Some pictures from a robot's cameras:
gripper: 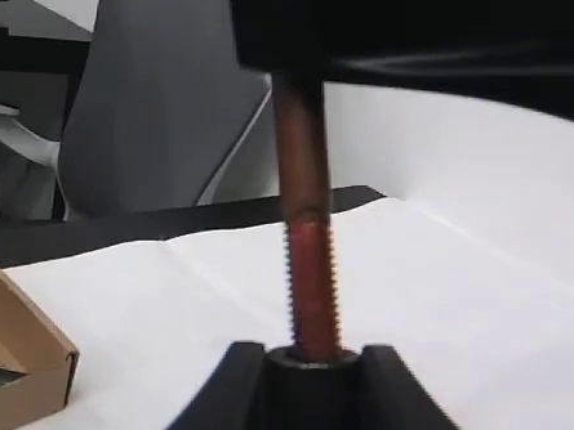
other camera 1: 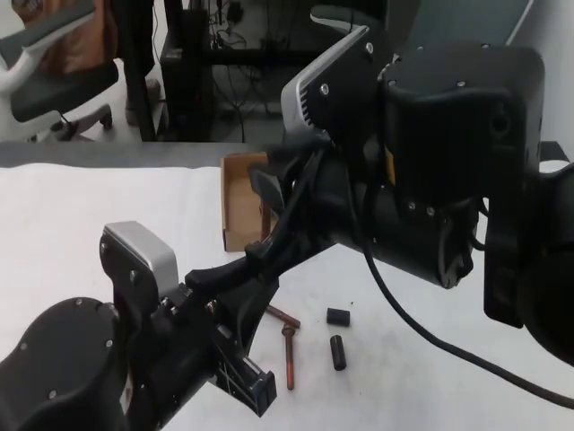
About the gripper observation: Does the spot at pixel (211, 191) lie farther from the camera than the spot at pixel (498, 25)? Yes
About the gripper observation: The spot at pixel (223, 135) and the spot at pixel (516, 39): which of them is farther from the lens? The spot at pixel (223, 135)
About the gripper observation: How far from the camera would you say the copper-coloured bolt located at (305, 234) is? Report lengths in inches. 4.3 in
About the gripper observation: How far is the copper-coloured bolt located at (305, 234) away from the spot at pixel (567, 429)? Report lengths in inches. 18.0 in
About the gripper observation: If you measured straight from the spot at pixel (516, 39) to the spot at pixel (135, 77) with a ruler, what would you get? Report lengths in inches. 40.2 in
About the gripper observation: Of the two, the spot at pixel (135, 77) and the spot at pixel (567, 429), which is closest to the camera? The spot at pixel (567, 429)
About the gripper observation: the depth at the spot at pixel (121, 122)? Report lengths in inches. 42.4 in
